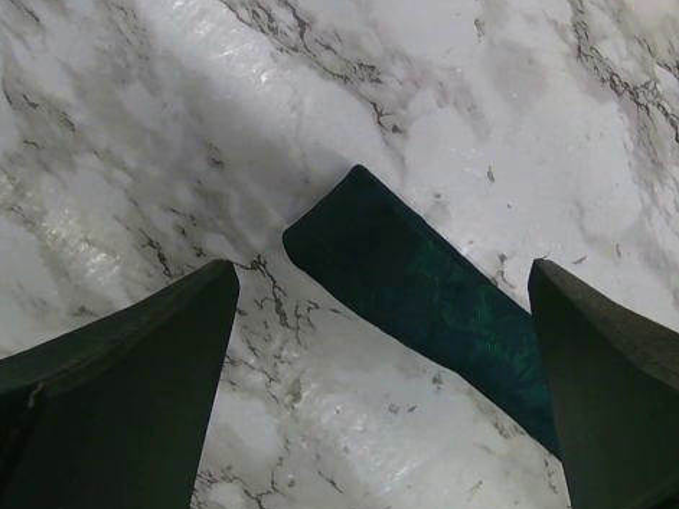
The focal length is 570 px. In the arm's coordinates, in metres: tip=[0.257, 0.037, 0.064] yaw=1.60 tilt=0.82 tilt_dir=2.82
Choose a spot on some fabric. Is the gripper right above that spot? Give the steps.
Fabric: pixel (364, 244)
Going straight down, the gripper lands at: (339, 239)
Gap right in the picture ≈ 0.009 m
Gap up in the picture ≈ -0.002 m
Picture right, in the arm's axes = (cos(yaw), sin(yaw)) = (cos(1.60), sin(1.60)) = (-0.029, 1.000)
Picture up, in the arm's axes = (-sin(yaw), cos(yaw)) = (-1.000, -0.029)
Move = gap right × picture right + gap up × picture up = 0.009 × (-0.029, 1.000) + (-0.002) × (-1.000, -0.029) = (0.002, 0.009) m
Goal = tip + move = (0.257, 0.037) + (0.002, 0.009) = (0.259, 0.046) m
Length of the move = √(0.002² + 0.009²) = 0.009 m
Lined up (within 0.02 m)? 0.009 < 0.02, so yes
